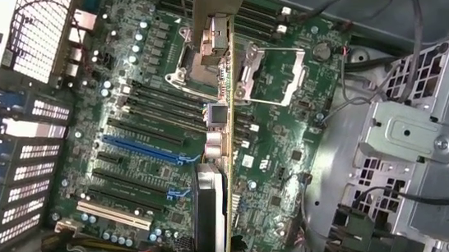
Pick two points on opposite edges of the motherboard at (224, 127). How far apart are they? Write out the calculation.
Actual size ≈ 30.3 cm
Opposite edges: (60, 86), (315, 151)
Size in pixels = √((315 − 60)² + (151 − 86)²) = 263 px
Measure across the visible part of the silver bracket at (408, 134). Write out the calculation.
Actual size ≈ 4.9 cm
Opposite edges: (405, 159), (413, 108)
Size in pixels = √((413 − 405)² + (159 − 108)²) = 52 px
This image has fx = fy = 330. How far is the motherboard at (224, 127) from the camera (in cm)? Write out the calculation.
Depth = focal length × actual size / size in pixels = 330 × 30.3 / 263 = 38.0 cm
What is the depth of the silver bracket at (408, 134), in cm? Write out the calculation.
Depth = focal length × actual size / size in pixels = 330 × 4.9 / 52 = 31.1 cm
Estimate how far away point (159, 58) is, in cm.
37.4
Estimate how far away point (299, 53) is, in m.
0.328
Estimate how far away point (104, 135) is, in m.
0.374
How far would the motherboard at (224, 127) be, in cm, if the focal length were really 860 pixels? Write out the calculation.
Depth = focal length × actual size / size in pixels = 860 × 30.3 / 263 = 99.1 cm
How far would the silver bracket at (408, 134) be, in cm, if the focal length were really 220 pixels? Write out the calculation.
Depth = focal length × actual size / size in pixels = 220 × 4.9 / 52 = 20.7 cm
